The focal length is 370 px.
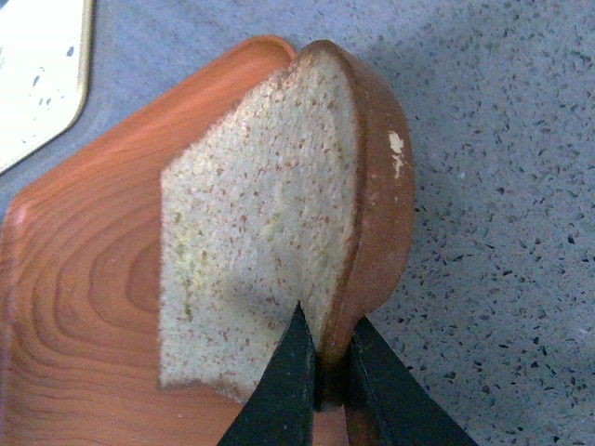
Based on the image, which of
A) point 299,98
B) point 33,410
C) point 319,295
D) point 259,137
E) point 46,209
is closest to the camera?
point 319,295

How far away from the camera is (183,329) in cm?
17.3

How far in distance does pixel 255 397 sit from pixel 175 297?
0.125 metres

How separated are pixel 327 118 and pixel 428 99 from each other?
0.239 ft

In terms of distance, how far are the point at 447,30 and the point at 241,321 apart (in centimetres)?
14.2

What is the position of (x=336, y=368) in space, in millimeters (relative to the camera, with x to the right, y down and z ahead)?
(9, 32, 83)

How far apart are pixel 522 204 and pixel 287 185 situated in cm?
8.0

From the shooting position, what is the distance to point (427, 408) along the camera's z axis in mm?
64

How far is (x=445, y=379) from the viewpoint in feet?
0.412

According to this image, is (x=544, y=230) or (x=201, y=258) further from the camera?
(x=201, y=258)

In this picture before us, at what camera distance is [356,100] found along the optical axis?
0.281ft

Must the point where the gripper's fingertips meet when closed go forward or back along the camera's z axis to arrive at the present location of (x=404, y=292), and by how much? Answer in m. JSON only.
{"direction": "forward", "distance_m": 0.038}

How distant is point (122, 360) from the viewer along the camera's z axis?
21.4 centimetres

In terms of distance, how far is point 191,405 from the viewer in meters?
0.179

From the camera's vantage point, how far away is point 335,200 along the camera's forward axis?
8.5 centimetres

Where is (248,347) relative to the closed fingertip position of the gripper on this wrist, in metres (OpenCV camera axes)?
(-0.025, 0.021, 0.032)

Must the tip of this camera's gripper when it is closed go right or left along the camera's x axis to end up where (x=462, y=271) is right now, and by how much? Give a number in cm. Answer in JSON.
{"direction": "right", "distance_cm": 5.0}

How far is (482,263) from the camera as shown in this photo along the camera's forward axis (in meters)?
0.127

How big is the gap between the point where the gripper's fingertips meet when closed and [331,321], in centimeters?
2.0

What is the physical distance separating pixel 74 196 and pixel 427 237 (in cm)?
26.2

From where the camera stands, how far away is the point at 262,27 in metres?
0.207

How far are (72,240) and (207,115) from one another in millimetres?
148

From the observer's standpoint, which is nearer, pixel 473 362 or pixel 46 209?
pixel 473 362

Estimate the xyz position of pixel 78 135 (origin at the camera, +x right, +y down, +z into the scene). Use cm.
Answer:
(-18.1, -7.6, 30.3)

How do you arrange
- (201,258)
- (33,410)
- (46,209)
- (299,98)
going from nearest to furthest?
(299,98)
(201,258)
(33,410)
(46,209)

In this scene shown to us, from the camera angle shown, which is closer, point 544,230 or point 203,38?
point 544,230

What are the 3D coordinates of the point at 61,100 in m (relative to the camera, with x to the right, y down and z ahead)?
(-0.211, -0.114, 0.328)
